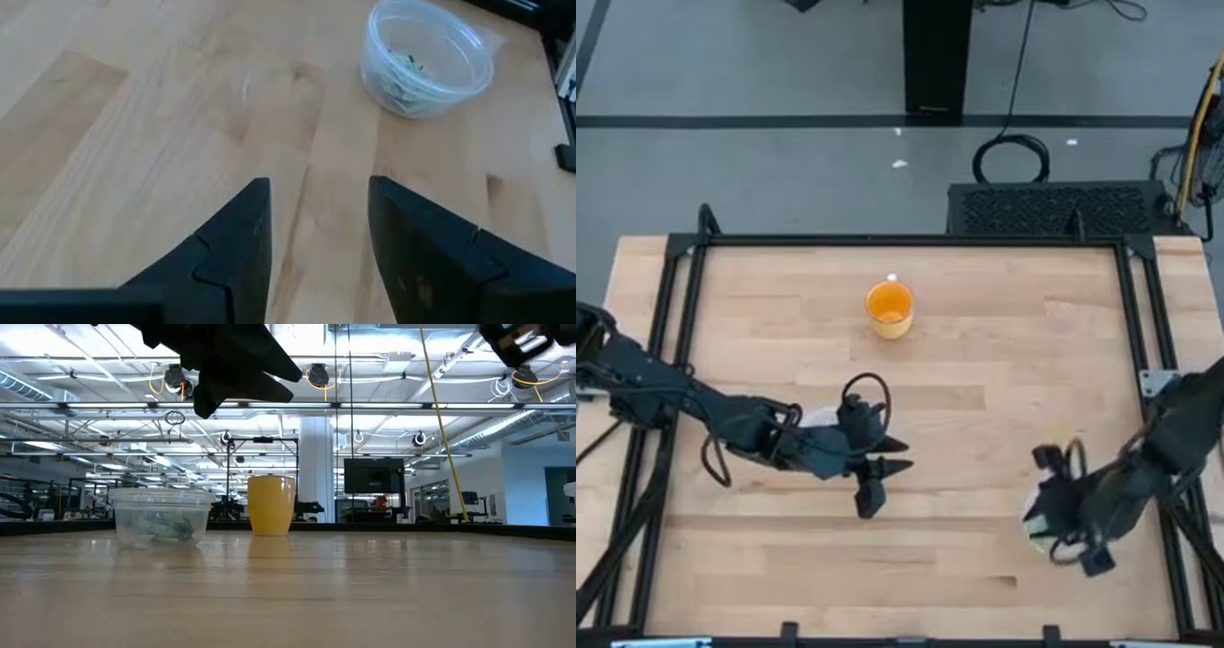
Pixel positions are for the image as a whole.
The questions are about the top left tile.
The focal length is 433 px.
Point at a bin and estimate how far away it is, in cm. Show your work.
Pixel: (484, 58)
Opposite edges: (363, 48), (493, 74)
Size in the image = √((493 - 363)² + (74 - 48)²) = 133 px
True size ≈ 10.0 cm
Depth = focal length · true size / size in the image = 433 · 10.0 / 133 = 32.6 cm
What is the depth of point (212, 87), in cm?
31.7
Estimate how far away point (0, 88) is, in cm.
27.0
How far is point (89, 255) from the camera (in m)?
0.225
